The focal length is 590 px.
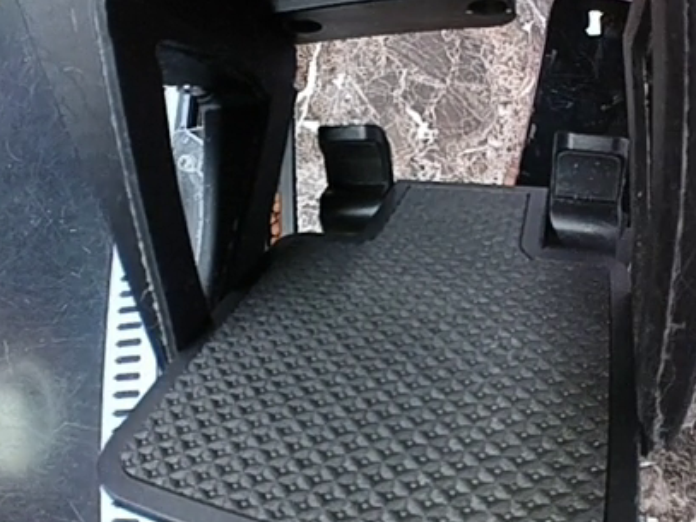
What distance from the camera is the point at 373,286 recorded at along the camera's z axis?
0.318ft

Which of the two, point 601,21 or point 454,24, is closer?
point 454,24

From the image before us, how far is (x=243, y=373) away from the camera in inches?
3.25

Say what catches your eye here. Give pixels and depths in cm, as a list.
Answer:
- plate [348, 473]: 6.6 cm

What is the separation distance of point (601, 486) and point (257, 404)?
4.5 cm

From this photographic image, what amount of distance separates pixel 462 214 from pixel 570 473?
63 mm

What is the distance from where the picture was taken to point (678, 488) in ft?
0.844

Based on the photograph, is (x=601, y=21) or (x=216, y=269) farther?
(x=601, y=21)

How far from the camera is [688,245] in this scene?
0.181 feet

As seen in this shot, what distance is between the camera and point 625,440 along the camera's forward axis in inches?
2.51

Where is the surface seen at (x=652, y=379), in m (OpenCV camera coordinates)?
(0.037, 0.015, 0.064)

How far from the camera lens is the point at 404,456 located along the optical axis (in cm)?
6.7

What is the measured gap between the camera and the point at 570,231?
0.110 metres

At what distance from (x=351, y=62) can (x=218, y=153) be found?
1.032ft

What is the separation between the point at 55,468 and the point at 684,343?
1.186 ft

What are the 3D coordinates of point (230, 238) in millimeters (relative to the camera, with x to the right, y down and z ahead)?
(-22, -4, 106)

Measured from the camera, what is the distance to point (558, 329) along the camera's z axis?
0.083 metres

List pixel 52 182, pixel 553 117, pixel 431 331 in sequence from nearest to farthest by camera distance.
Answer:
pixel 431 331 < pixel 553 117 < pixel 52 182
